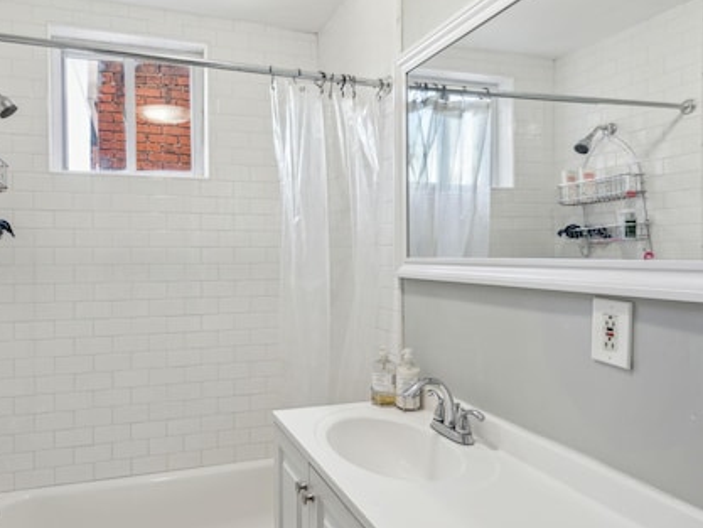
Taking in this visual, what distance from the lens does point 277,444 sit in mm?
1627

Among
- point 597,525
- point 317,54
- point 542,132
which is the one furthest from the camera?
point 317,54

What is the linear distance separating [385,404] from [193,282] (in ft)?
4.02

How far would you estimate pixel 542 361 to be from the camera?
1.32 metres

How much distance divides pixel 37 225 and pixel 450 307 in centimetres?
186

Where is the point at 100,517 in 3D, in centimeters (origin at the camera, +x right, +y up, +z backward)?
(-117, -117, -219)

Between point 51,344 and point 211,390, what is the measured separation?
0.81 meters

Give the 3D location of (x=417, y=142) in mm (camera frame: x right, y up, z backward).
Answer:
(229, 447, -1831)

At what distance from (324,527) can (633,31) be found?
4.32 ft

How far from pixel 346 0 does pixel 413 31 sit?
0.68 meters

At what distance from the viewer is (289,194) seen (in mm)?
1988

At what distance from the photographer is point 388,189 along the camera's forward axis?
2.01 m

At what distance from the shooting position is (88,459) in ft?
7.40

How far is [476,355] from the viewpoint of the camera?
1566 mm

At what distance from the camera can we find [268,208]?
8.58 ft

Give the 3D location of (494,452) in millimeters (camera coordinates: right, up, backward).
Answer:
(368, -499, -1394)

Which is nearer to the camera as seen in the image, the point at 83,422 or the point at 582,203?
the point at 582,203

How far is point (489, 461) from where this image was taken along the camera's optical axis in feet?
4.40

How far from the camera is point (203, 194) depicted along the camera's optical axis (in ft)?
8.05

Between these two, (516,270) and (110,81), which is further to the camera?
(110,81)

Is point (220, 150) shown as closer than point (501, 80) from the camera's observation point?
No

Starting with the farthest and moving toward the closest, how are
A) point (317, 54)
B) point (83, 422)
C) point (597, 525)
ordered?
point (317, 54) > point (83, 422) > point (597, 525)

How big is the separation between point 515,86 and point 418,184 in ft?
1.65
